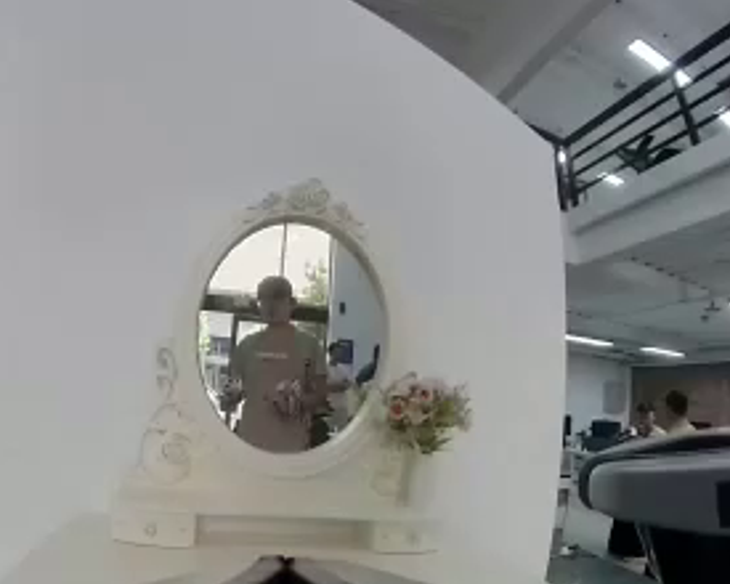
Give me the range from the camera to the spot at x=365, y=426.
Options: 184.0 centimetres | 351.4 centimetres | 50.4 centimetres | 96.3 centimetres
96.3 centimetres
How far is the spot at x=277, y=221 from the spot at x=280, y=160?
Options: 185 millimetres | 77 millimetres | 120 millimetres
185 millimetres
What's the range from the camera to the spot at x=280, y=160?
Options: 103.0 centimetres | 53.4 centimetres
103.0 centimetres
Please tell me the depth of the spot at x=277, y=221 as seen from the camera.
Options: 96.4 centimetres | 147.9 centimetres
96.4 centimetres
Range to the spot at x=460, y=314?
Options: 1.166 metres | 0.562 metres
1.166 metres
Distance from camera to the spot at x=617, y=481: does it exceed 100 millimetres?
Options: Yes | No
Yes
